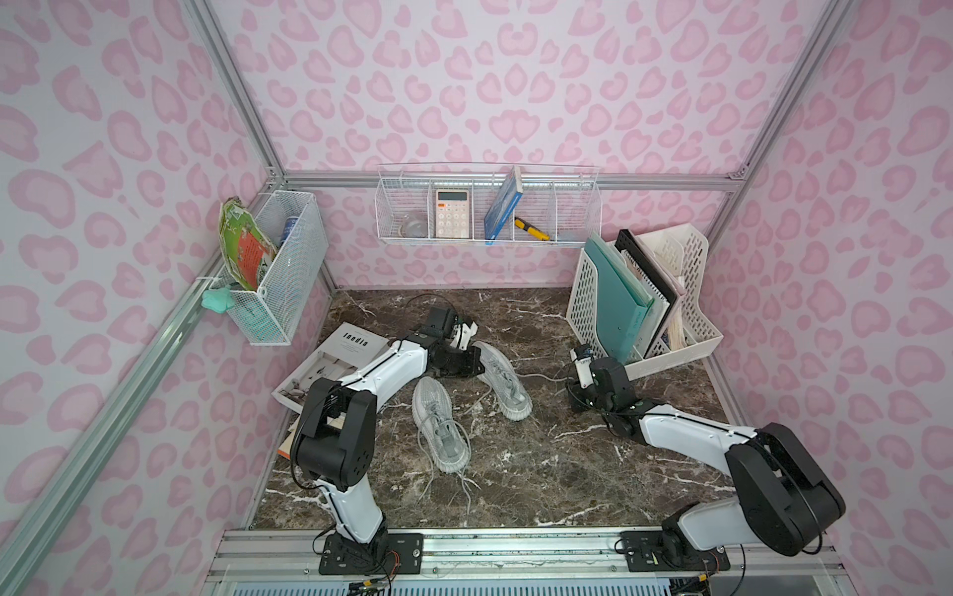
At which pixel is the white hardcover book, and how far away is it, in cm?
(351, 344), 103.4 cm
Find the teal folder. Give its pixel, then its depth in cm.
(625, 302), 78.5 cm
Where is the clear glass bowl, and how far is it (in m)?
(413, 229), 0.958 m
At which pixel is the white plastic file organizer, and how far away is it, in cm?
(695, 331), 107.8 cm
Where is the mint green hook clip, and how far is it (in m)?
(219, 300), 0.639 m
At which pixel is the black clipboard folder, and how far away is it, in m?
(626, 241), 0.910 m
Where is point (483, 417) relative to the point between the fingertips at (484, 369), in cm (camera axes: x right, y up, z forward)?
-0.3, -12.4, 1.7
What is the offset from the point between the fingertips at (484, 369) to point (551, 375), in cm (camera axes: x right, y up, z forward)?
18.4, -2.8, 9.5
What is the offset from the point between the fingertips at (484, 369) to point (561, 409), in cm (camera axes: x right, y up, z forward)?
19.7, -10.5, 3.1
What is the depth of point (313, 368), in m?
0.99
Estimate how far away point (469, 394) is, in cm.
98.4
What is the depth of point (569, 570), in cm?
73.3
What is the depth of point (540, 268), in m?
1.23
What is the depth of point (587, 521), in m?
0.79
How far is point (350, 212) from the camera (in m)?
1.07
